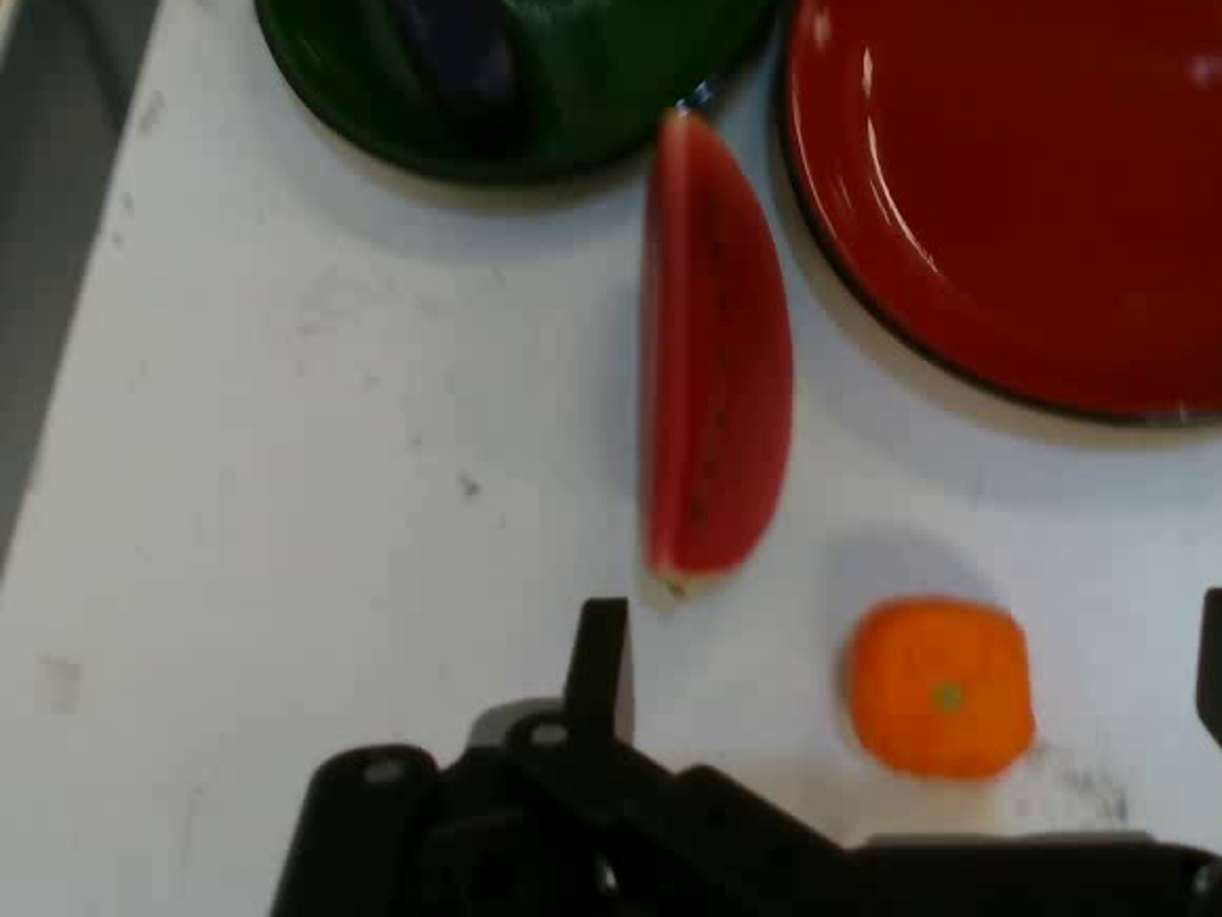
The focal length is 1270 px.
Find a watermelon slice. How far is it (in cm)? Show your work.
Location: (713, 350)
Edge pixels: (713, 574), (720, 138)
Size in pixels = sqrt((720 - 713)**2 + (574 - 138)**2) = 436 px
Real size ~ 14.2 cm
Depth = focal length * real size / size in pixels = 1270 * 14.2 / 436 = 41.4 cm
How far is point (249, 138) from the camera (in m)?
0.530
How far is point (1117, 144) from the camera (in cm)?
45.2
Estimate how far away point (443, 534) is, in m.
0.477
